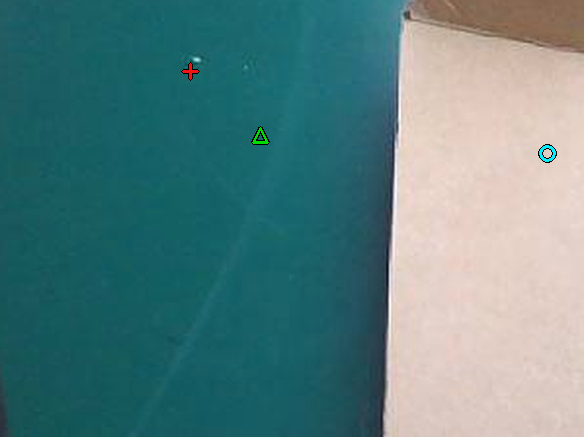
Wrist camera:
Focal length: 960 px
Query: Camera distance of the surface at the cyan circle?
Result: 39.2 centimeters
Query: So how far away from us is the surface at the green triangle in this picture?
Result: 42.3 centimeters
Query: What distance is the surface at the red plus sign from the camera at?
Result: 46.2 centimeters
